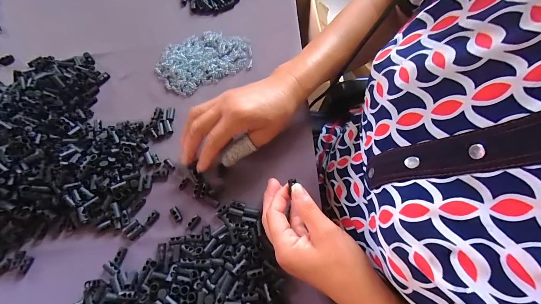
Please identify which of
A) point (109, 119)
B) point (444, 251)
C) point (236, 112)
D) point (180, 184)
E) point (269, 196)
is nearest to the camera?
point (444, 251)

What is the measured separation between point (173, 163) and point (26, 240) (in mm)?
182

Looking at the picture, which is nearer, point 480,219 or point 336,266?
point 480,219

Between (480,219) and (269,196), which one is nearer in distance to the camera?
(480,219)

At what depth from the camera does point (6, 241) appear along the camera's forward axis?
0.293 meters

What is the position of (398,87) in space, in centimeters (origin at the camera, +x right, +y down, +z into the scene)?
(11.1, -5.6, 22.4)

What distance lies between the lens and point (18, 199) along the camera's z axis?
288 millimetres

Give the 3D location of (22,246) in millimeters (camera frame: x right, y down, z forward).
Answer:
(-284, 108, 296)

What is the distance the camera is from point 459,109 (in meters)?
0.189

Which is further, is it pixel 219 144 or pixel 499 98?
pixel 219 144

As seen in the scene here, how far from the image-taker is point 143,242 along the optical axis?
30.1 cm

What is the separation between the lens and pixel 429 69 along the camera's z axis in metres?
0.205

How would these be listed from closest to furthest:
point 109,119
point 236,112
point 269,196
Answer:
point 236,112
point 269,196
point 109,119

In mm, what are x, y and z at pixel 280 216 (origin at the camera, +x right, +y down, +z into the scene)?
(10, 65, 260)

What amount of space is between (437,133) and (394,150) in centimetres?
3.5

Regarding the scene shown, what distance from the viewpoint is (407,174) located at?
0.684 ft

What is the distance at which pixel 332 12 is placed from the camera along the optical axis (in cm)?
158.3

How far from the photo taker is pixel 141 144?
33.8 centimetres

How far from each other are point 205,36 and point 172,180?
236 mm

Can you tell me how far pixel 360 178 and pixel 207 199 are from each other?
185 millimetres

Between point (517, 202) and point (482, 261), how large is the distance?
0.042 metres

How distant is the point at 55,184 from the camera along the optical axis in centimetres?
30.0

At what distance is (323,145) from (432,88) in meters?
0.247
